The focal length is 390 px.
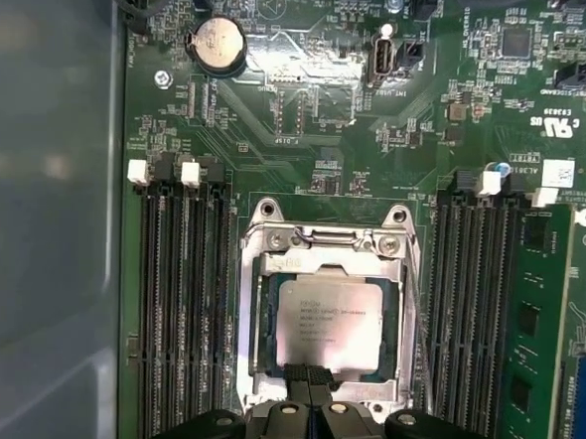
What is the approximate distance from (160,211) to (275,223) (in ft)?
0.164

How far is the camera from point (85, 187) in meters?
0.146

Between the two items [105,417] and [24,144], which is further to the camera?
[105,417]

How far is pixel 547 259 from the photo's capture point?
147mm

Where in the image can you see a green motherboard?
[315,118]

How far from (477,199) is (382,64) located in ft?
0.219

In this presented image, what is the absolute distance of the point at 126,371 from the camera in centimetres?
17.1

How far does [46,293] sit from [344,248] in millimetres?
110

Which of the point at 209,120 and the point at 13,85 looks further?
the point at 209,120

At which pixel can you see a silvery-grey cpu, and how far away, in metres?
[331,320], 0.164 metres

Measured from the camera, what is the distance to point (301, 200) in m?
0.170

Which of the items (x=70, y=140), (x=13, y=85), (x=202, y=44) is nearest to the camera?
(x=13, y=85)

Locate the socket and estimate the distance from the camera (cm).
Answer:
(258, 326), 16.9 cm

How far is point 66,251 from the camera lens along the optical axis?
0.133 m

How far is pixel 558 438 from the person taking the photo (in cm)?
17.4

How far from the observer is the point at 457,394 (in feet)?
0.563

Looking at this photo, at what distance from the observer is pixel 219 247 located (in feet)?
0.553

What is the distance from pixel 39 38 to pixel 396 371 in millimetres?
180

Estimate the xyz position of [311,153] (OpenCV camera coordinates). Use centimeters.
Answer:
(0.8, -2.8, 16.9)

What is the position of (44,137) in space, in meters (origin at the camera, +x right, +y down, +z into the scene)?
(-0.077, -0.025, 0.120)
